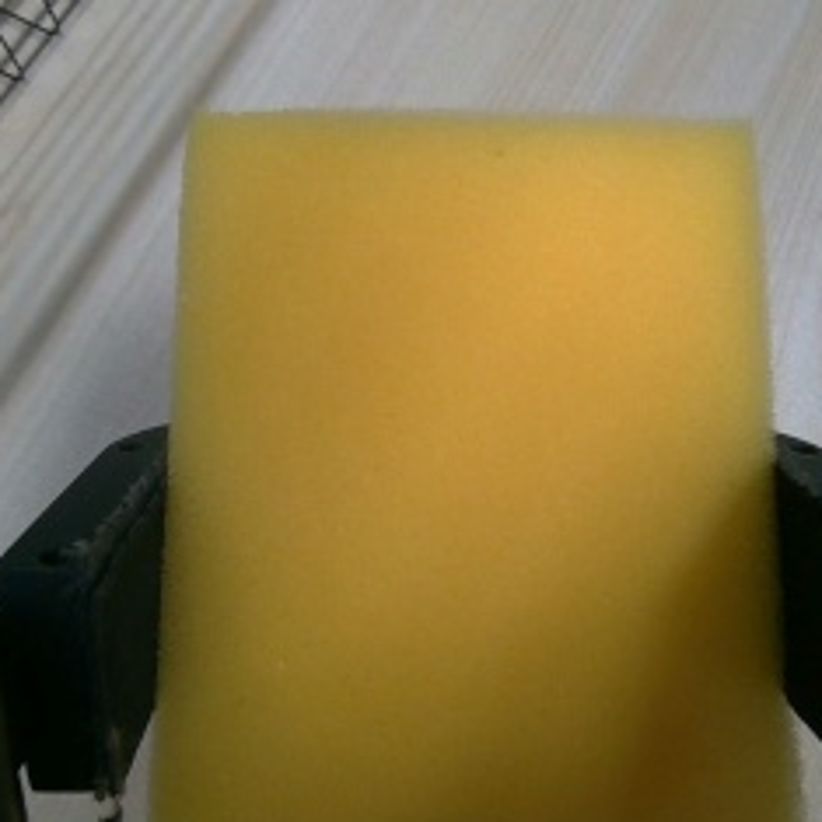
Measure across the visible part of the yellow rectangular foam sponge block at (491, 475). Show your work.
Actual size: about 6.3 cm
Endpoints: (173, 475), (767, 475)
Size in pixels = 767 - 173 = 594 px
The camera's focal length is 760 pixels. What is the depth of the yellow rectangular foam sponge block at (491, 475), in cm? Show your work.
Depth = focal length * actual size / size in pixels = 760 * 6.3 / 594 = 8.1 cm
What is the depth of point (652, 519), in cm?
7.8
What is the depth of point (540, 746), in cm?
7.6
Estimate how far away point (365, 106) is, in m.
0.171
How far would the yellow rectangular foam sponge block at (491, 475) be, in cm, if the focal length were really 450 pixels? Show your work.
Depth = focal length * actual size / size in pixels = 450 * 6.3 / 594 = 4.8 cm
